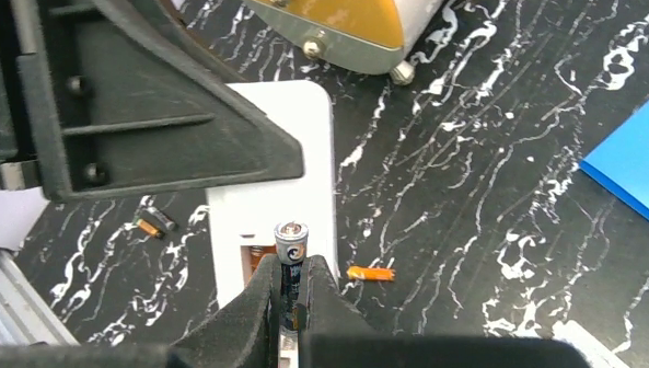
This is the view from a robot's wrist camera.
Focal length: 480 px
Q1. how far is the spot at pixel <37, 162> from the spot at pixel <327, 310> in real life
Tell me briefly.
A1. Around 0.120 meters.

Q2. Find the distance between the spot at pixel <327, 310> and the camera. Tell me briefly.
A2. 0.094 meters or so.

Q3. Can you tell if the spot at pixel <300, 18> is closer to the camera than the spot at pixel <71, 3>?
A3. no

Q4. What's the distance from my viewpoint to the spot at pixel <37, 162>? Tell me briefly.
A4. The camera is 0.158 meters from the spot at pixel <37, 162>.

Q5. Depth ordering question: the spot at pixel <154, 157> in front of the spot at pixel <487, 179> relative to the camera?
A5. yes

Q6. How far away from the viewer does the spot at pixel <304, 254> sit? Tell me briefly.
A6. 0.146 meters, roughly.

